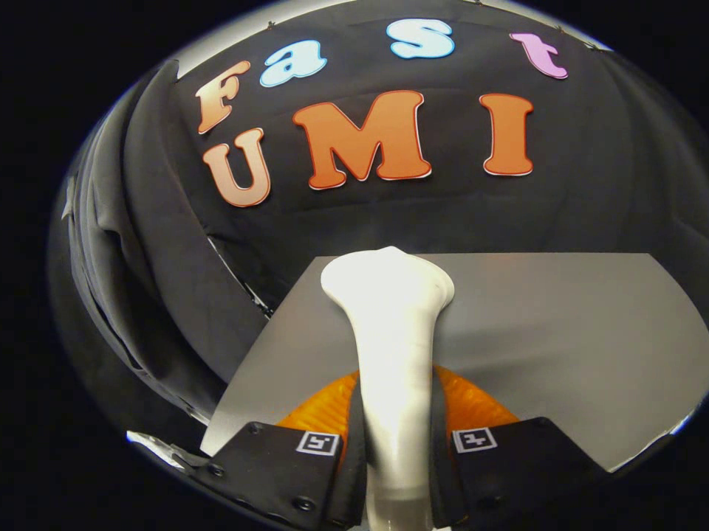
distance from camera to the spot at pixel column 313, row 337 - 22 cm
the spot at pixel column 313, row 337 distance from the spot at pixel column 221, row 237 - 94 cm
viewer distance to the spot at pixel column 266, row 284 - 106 cm
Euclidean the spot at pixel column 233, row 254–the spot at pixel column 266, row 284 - 22 cm
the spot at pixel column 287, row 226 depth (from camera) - 85 cm
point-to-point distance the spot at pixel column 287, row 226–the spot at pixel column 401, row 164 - 46 cm
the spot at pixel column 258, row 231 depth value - 88 cm
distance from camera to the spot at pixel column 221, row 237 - 95 cm
